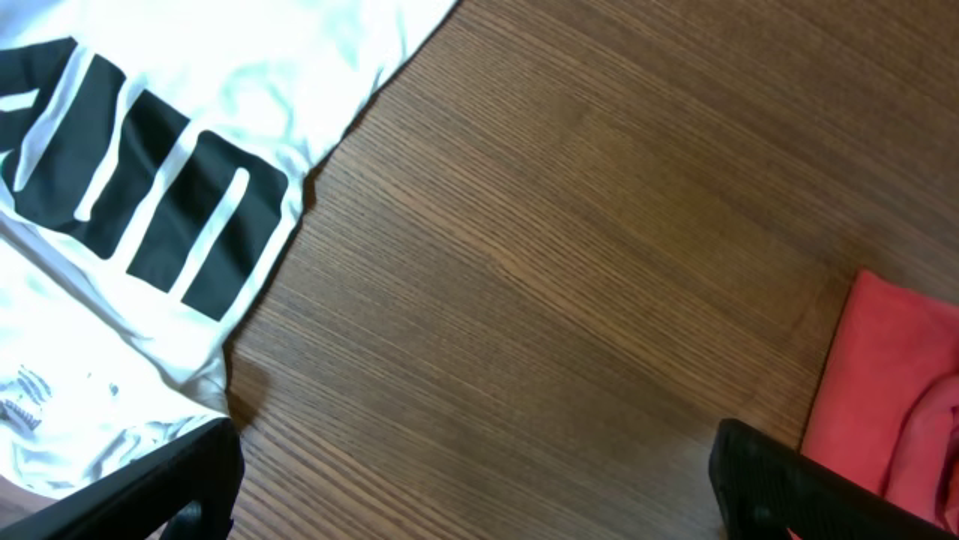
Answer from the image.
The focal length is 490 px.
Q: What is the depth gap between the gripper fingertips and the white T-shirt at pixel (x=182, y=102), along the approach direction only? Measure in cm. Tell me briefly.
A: Still 16.4 centimeters.
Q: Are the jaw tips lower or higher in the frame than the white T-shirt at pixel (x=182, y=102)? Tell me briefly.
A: The jaw tips are lower in the frame.
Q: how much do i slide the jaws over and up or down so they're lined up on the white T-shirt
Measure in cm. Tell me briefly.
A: 13.8 centimeters left and 4.4 centimeters up.
